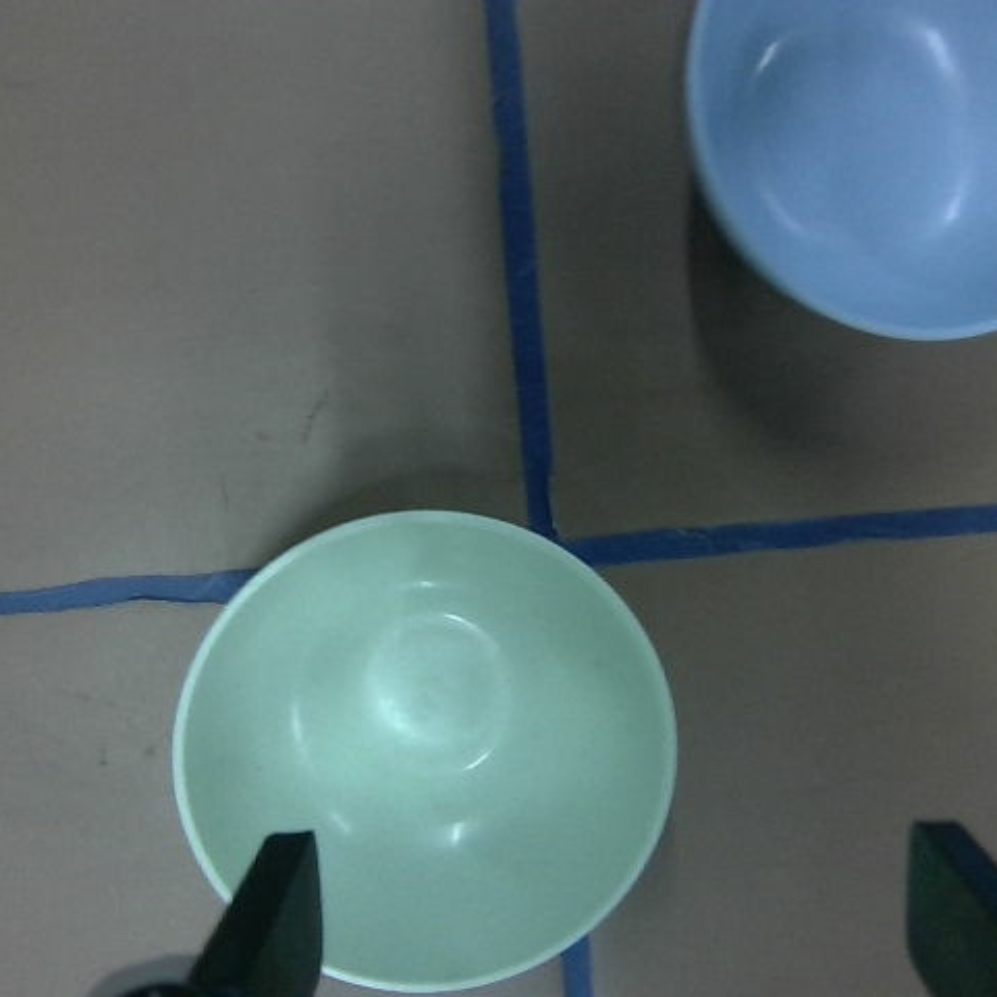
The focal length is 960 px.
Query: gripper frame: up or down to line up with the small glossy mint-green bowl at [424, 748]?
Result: down
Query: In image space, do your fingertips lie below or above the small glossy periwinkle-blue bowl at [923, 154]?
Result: below
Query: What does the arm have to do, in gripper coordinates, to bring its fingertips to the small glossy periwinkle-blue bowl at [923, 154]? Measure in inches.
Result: 4.4 right, then 5.9 up, then 6.6 forward
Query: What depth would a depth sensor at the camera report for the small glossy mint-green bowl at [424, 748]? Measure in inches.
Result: 12.6
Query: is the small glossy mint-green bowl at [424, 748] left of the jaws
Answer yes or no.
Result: yes
